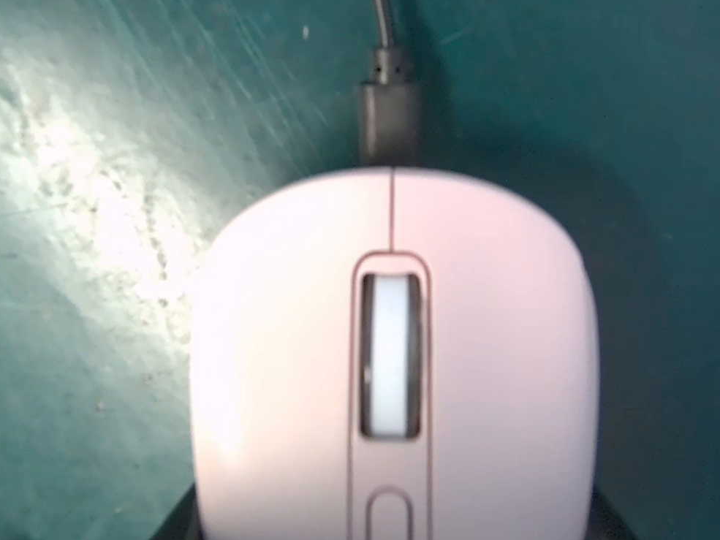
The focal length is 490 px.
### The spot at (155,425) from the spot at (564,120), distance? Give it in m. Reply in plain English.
The spot at (155,425) and the spot at (564,120) sit about 0.096 m from each other.

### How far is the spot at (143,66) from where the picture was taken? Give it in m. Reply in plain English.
The distance between the lens and the spot at (143,66) is 0.081 m.

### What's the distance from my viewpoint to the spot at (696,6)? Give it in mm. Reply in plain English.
Looking through the camera, the spot at (696,6) is about 71 mm away.

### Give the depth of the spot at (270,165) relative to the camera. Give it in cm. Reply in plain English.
In this image, the depth of the spot at (270,165) is roughly 8.5 cm.

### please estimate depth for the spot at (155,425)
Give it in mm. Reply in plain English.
Measured from the camera, the spot at (155,425) is 106 mm away.

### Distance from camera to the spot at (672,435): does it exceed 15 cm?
No.

